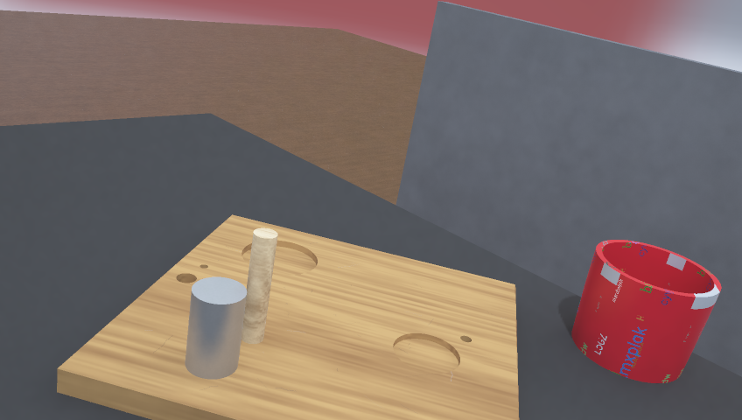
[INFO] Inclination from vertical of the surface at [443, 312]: 90°
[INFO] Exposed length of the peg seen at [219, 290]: 34 mm
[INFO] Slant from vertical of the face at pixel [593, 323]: 3°
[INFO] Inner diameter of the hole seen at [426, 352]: 31 mm
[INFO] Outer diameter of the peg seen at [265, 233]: 10 mm
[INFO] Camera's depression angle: 21°
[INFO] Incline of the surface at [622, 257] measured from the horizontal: 89°
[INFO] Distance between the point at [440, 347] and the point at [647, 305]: 102 mm
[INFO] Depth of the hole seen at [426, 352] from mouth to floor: 3 mm
